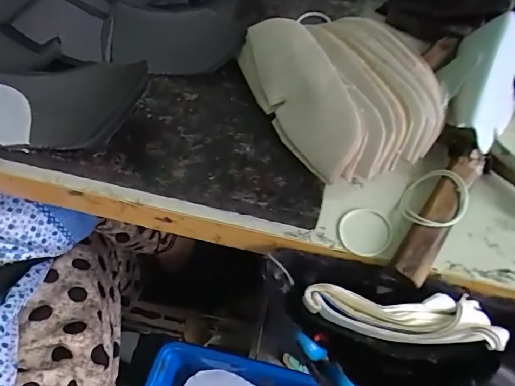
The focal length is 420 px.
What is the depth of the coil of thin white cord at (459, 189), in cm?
33.8
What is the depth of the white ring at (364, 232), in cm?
33.3
